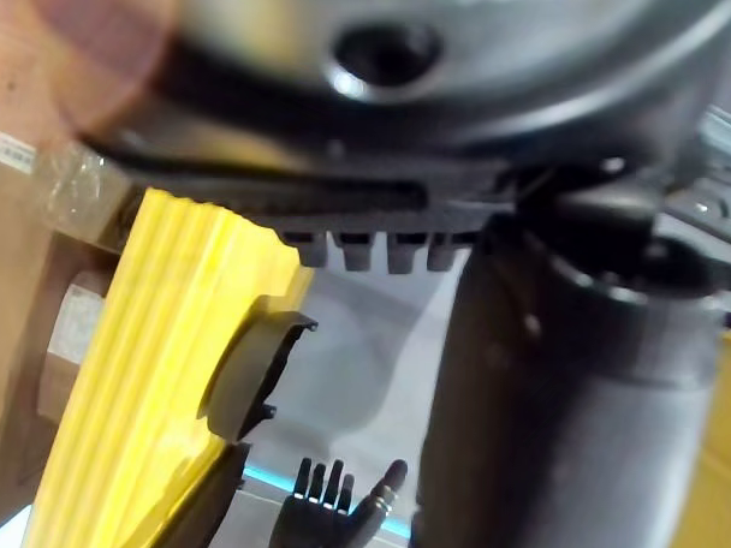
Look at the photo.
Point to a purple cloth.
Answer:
I can't find the purple cloth in this picture.
how far away is the housing located at (254, 377) from the camera in this shot
(Unit: inches) Reply in plain English.
Answer:
13.6 inches, roughly.
Which has the larger distance to the camera, point (504, 79) or point (366, 196)? Reply in plain English.
Answer:
Farther: point (366, 196)
Estimate the distance from the camera to point (140, 45). (Unit: inches) Reply in plain English.
Answer:
That's 1.7 inches.
